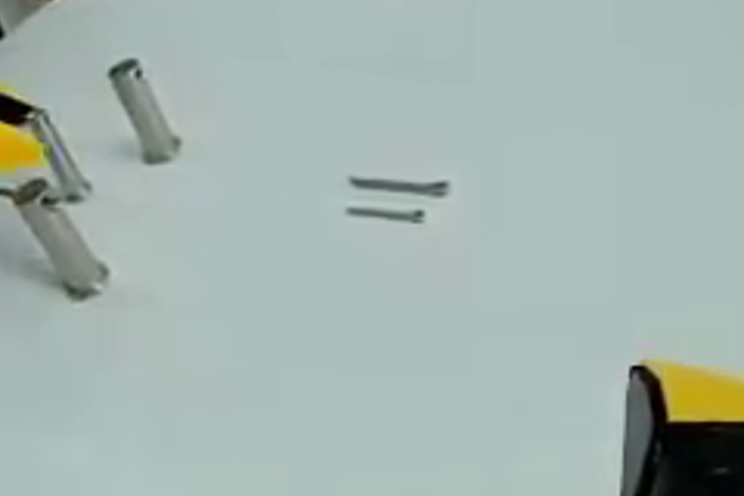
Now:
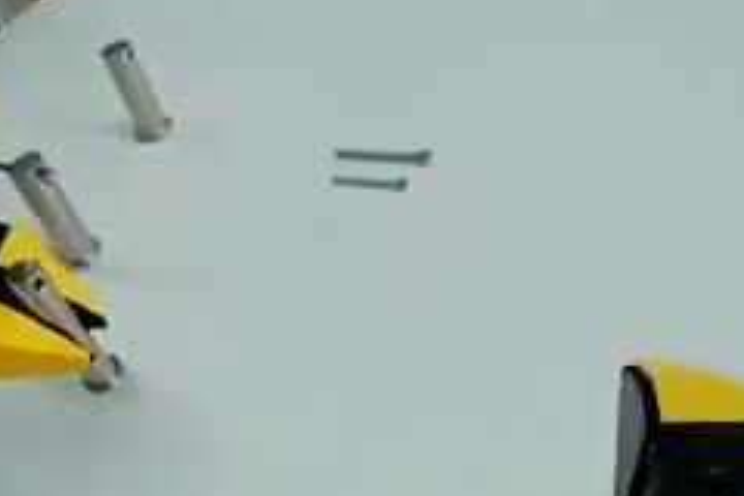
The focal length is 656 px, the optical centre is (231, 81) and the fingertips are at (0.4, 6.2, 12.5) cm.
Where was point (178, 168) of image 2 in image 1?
[187, 189]
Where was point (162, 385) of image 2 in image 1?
[166, 407]
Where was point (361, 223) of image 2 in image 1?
[375, 251]
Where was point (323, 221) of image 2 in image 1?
[337, 248]
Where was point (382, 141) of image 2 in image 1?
[399, 171]
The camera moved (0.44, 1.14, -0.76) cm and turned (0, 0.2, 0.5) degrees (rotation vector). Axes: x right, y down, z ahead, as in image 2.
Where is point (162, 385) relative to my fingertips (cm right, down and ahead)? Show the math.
Same point in image 1: (166, 407)
Lens distortion: too large to triangulate
Depth ~ 24.3 cm
Right of the camera ~ -2.8 cm
Down from the camera ~ 12.3 cm
Offset = (right, down, depth) - fingertips = (-2.8, 12.3, 24.3) - (0.4, 6.2, 12.5) = (-3.2, 6.1, 11.8) cm
Between the fingers? no
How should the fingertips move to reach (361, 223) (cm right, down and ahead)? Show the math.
Same point in image 1: (375, 251)
Lens distortion: too large to triangulate
Depth ~ 28.8 cm
Right of the camera ~ 5.9 cm
Down from the camera ~ 6.5 cm
Offset = (right, down, depth) - fingertips = (5.9, 6.5, 28.8) - (0.4, 6.2, 12.5) = (5.5, 0.3, 16.3) cm
Between the fingers? no
